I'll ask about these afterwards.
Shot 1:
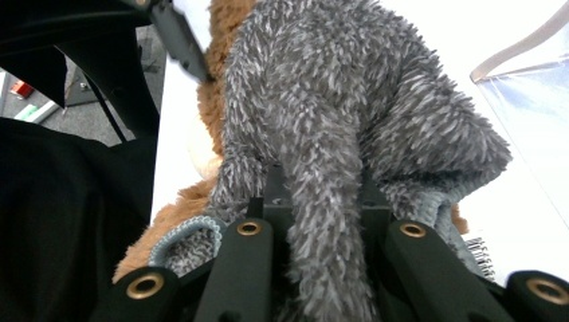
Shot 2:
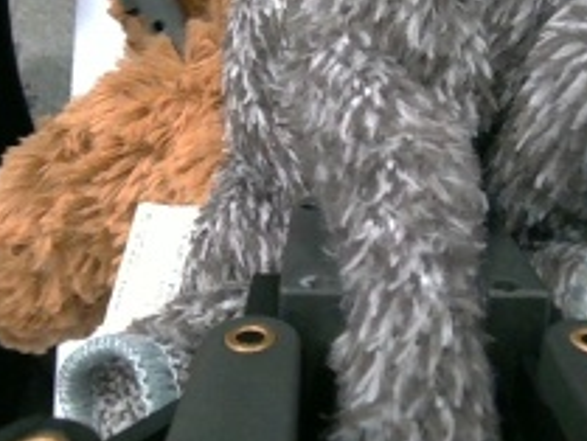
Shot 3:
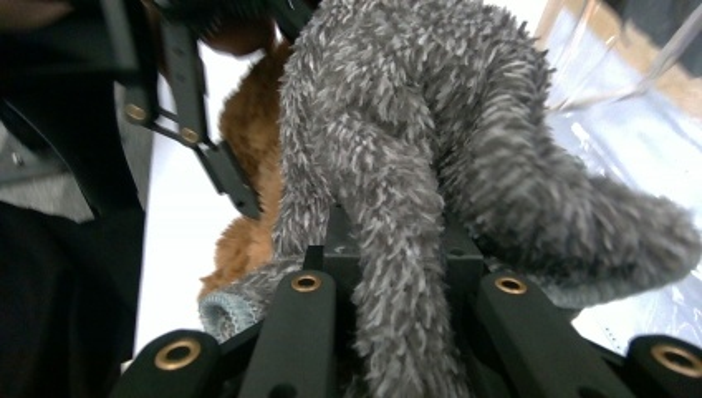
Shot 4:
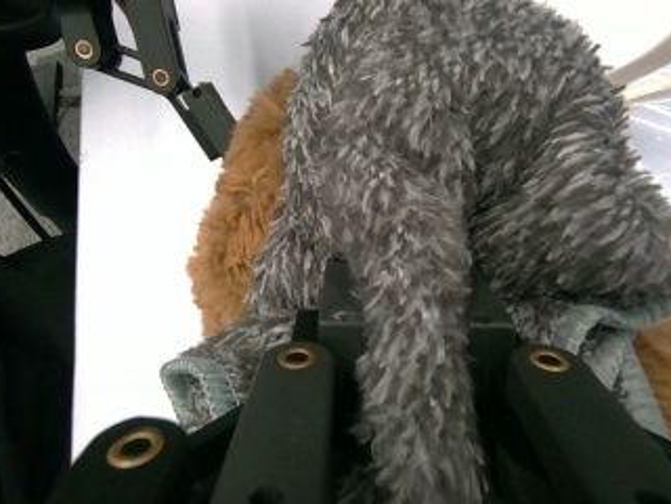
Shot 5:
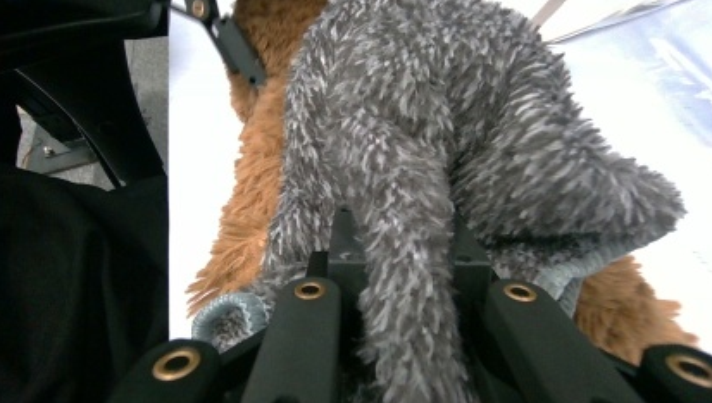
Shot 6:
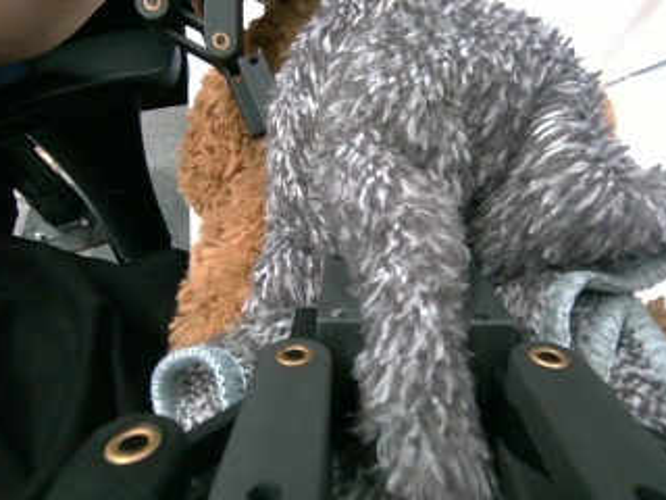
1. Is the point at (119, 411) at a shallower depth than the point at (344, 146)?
No
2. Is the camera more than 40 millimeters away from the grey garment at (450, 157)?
Yes
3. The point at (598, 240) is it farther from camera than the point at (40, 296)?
No
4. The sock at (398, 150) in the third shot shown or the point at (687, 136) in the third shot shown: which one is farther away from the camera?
point at (687, 136) in the third shot shown
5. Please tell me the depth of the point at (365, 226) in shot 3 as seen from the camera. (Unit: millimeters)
79
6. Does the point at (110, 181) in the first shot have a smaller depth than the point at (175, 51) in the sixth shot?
Yes
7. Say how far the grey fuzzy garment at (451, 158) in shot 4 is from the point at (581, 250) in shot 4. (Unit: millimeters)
31
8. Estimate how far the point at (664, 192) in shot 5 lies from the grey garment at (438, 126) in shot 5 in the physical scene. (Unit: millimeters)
57
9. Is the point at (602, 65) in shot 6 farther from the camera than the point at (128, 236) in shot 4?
Yes
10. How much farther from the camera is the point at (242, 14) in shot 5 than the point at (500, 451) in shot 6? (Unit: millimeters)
122
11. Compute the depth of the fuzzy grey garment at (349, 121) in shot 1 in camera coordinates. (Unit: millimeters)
85
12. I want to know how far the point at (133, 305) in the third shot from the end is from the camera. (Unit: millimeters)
235
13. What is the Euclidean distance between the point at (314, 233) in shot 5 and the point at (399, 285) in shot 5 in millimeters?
43
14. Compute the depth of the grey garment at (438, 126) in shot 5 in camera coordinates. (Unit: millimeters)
90
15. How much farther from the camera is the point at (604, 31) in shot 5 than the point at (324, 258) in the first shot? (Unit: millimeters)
233
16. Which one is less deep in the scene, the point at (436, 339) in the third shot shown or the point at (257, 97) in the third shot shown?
point at (436, 339) in the third shot shown
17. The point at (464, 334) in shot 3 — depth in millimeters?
77
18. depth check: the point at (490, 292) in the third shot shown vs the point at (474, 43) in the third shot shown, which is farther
point at (474, 43) in the third shot shown
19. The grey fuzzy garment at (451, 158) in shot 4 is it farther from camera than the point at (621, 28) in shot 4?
No
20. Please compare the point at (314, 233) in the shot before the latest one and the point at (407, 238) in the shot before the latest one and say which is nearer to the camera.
point at (407, 238) in the shot before the latest one
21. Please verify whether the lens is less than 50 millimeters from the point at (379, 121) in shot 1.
No
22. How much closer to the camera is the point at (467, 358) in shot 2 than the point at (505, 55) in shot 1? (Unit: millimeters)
149
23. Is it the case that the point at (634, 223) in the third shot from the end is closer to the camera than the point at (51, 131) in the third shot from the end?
Yes
